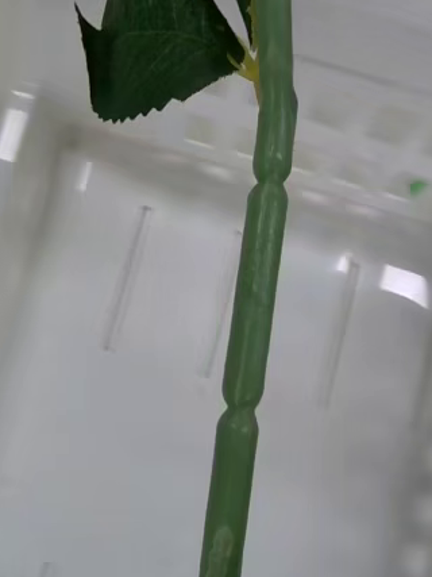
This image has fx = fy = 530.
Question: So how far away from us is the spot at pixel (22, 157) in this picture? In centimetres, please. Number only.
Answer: 27.3

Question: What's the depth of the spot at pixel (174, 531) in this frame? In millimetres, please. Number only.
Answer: 243

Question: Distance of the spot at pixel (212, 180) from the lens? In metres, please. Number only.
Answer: 0.276

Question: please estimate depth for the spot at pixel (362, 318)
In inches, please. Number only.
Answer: 10.7

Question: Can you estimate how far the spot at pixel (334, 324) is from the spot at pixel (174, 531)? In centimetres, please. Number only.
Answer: 12.8

